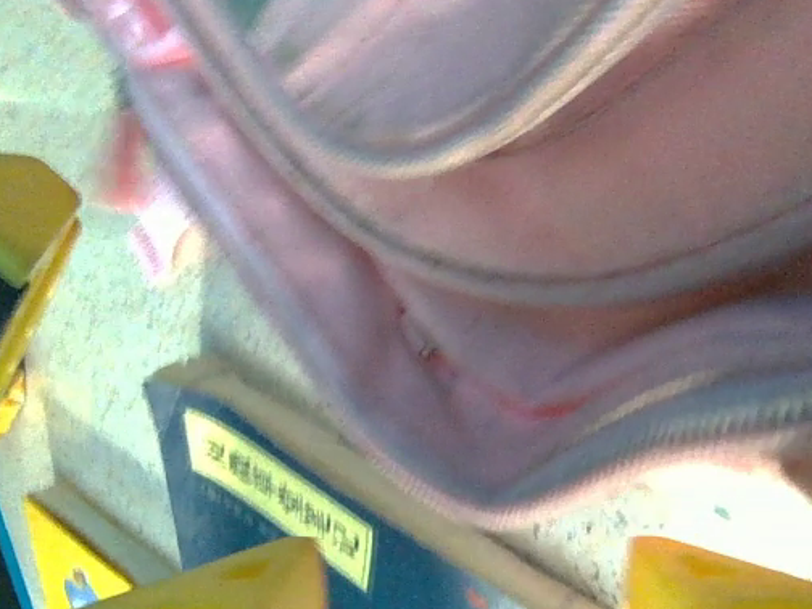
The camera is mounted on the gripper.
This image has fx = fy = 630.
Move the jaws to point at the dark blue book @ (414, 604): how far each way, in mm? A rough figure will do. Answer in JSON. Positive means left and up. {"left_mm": 18, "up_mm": -98}
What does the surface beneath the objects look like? A pale, speckled surface
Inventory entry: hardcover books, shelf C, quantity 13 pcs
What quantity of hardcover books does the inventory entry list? 13 pcs
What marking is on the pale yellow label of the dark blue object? Dark printed characters
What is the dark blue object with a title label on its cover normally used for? Reading
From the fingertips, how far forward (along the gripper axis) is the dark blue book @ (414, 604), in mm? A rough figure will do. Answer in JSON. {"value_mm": 78}
